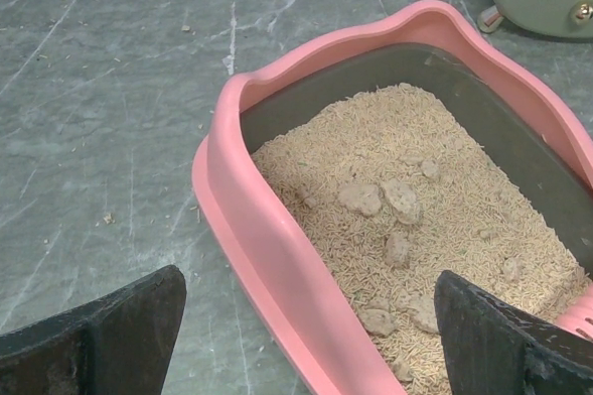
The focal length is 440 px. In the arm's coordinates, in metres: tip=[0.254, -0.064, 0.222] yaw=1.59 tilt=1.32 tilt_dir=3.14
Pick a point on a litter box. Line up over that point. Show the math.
Litter box: at (423, 49)
Going straight down, the gripper lands at: (296, 345)
Error right in the image ≈ 0.105 m
Error up in the image ≈ 0.264 m
Image right, in the arm's axes = (cos(yaw), sin(yaw)) = (cos(1.59), sin(1.59)) = (-0.019, 1.000)
Image up, in the arm's axes = (-sin(yaw), cos(yaw)) = (-1.000, -0.019)
Move = error right · image right + error up · image up = 0.105 · (-0.019, 1.000) + 0.264 · (-1.000, -0.019) = (-0.266, 0.100) m
Goal = tip + move = (0.254, -0.064) + (-0.266, 0.100) = (-0.012, 0.036) m
Length of the move = √((-0.266)² + 0.100²) = 0.284 m
Lined up already (within 0.02 m)? 0.284 ≥ 0.02, so no
